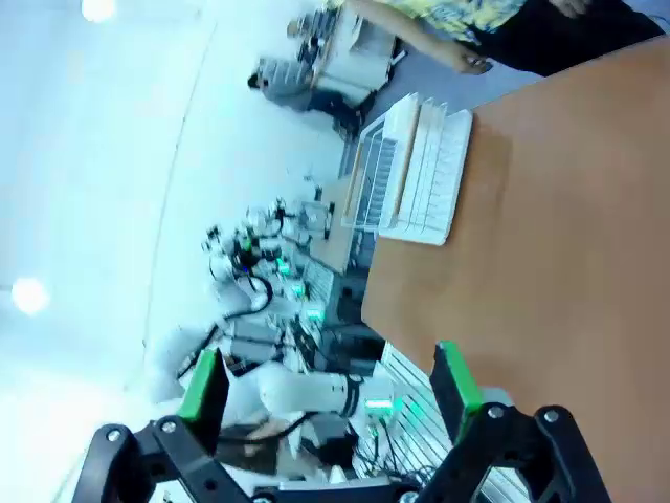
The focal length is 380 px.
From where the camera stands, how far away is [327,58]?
4510 mm

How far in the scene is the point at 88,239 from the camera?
14.995ft

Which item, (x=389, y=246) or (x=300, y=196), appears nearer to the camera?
(x=389, y=246)

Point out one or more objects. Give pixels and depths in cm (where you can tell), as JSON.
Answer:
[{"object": "rack", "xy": [412, 172]}, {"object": "table", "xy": [544, 262], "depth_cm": 50.4}]

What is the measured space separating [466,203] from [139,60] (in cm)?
572.1

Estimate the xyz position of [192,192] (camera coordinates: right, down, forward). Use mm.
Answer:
(-2103, -957, 5211)

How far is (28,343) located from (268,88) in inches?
207.18

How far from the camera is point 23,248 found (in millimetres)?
4167

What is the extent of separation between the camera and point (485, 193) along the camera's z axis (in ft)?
2.256

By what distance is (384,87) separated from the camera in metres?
4.969

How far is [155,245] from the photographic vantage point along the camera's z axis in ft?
16.419

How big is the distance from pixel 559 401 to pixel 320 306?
1.834 metres

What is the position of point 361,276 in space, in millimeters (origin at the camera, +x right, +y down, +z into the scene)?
(150, 106, 2209)

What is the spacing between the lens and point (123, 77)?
14.788 feet

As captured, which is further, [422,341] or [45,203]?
[45,203]

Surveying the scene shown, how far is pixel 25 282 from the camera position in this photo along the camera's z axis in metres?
4.204

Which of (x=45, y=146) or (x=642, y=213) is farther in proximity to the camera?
(x=45, y=146)

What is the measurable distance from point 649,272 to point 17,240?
247.41 inches
